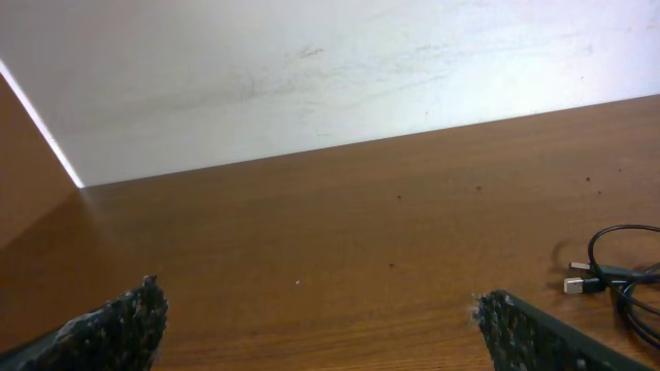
- estimated depth of the silver-tipped plug at column 580, row 283: 0.28 m
- the point at column 215, row 316 to the silver-tipped plug at column 580, row 283 dist: 0.33 m
- the point at column 331, row 301 → the point at column 239, row 206 length: 0.24 m
